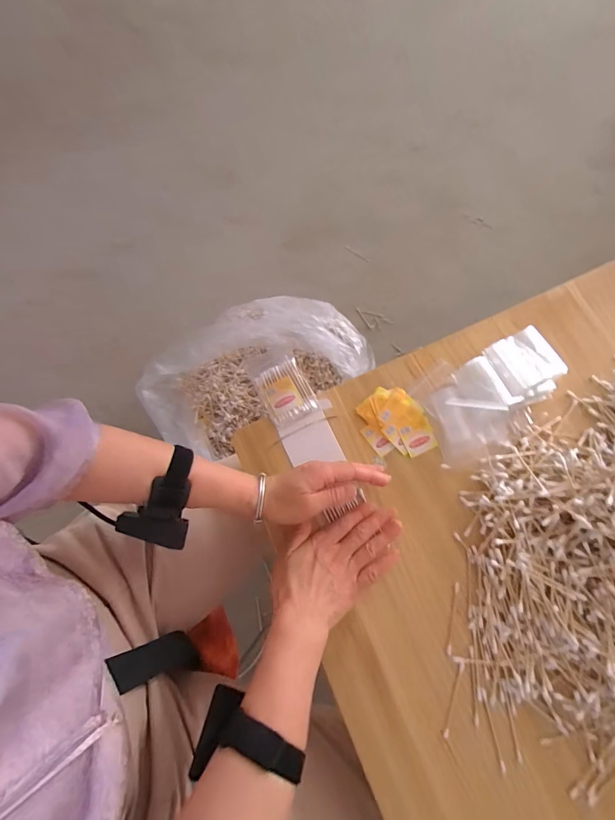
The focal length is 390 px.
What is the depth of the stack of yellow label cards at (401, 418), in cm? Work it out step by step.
Edges: (372, 393), (429, 450)
True span ≈ 9.8 cm
Span in the image = √((429 - 372)² + (450 - 393)²) = 81 px
Distance from the camera = focal length × true span / span in the image = 390 × 9.8 / 81 = 47.2 cm
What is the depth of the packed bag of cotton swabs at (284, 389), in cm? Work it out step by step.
Edges: (269, 365), (301, 423)
True span ≈ 8.2 cm
Span in the image = √((301 - 269)² + (423 - 365)²) = 66 px
Distance from the camera = focal length × true span / span in the image = 390 × 8.2 / 66 = 48.5 cm
